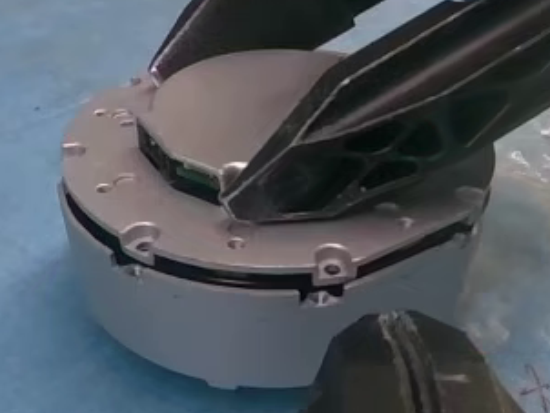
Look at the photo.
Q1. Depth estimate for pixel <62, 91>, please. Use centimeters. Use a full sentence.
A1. The distance from the camera to pixel <62, 91> is 26.2 centimeters.

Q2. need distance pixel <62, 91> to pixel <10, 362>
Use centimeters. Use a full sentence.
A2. The 3D distance between pixel <62, 91> and pixel <10, 362> comes to 13.3 centimeters.

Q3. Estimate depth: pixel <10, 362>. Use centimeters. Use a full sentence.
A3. In this image, the depth of pixel <10, 362> is roughly 15.3 centimeters.

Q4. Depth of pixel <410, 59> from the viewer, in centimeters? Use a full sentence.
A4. The depth of pixel <410, 59> is 11.6 centimeters.

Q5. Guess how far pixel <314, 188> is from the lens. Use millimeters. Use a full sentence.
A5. The distance between the lens and pixel <314, 188> is 122 millimeters.

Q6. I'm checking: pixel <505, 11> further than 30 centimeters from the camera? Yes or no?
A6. no

